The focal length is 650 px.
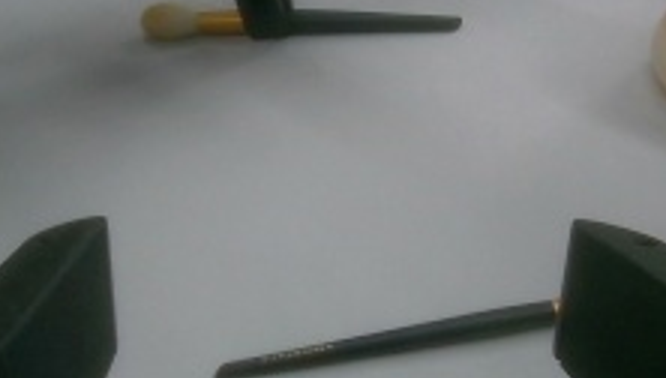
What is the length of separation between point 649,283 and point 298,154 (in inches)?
8.41

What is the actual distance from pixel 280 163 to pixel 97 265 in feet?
0.647

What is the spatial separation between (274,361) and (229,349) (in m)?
0.018

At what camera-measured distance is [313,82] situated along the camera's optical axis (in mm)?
334

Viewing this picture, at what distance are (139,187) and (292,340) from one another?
0.352ft

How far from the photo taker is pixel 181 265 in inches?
9.46

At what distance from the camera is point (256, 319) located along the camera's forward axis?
0.722 ft

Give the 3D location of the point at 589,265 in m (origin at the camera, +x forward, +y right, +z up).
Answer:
(0.097, 0.037, -0.011)

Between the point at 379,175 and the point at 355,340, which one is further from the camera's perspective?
the point at 379,175

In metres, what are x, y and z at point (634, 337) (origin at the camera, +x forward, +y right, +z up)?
(0.088, 0.039, -0.019)

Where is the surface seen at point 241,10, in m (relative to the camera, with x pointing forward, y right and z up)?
(0.351, -0.050, 0.096)

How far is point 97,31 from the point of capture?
390 mm

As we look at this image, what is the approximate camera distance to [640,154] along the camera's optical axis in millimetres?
278

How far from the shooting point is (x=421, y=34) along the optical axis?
1.198ft

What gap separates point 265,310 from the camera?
22.3 centimetres

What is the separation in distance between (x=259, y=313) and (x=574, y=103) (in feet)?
0.588

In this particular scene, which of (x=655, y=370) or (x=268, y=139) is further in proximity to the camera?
(x=268, y=139)

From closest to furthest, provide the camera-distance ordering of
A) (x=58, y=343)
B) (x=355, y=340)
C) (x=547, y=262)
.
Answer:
(x=58, y=343) < (x=355, y=340) < (x=547, y=262)

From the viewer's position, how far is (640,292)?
87 mm

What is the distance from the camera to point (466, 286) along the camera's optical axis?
0.228 m

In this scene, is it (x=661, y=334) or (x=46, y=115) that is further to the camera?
(x=46, y=115)

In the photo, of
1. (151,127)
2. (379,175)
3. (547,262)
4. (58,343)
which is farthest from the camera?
(151,127)

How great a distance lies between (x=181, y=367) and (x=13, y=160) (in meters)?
0.153
